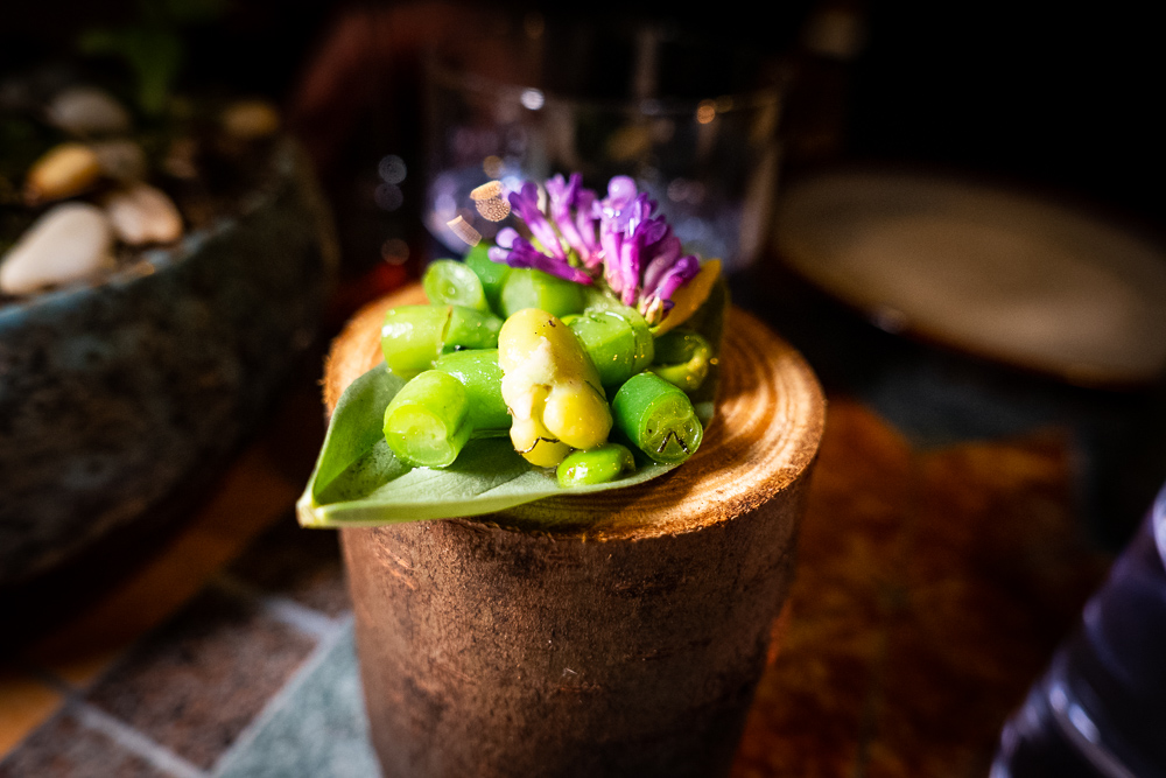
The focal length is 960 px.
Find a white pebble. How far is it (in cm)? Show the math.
Position in the image: (88, 112)
Endpoints: (48, 106), (128, 118)
Size in pixels = sqrt((128 - 48)^2 + (118 - 106)^2) = 81 px
Actual size ≈ 1.6 cm
Distance = focal length * actual size / size in pixels = 960 * 1.6 / 81 = 19.0 cm
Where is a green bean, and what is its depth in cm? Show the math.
Position in the image: (433, 335)
Endpoints: (380, 345), (500, 321)
Size in pixels = sqrt((500 - 380)^2 + (345 - 321)^2) = 122 px
Actual size ≈ 1.4 cm
Distance = focal length * actual size / size in pixels = 960 * 1.4 / 122 = 11.0 cm
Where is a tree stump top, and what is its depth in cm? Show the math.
Position in the image: (695, 489)
Endpoints: (324, 401), (814, 454)
Size in pixels = sqrt((814 - 324)^2 + (454 - 401)^2) = 493 px
Actual size ≈ 5.7 cm
Distance = focal length * actual size / size in pixels = 960 * 5.7 / 493 = 11.1 cm
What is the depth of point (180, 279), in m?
0.156
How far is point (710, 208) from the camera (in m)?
0.228
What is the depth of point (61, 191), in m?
0.164
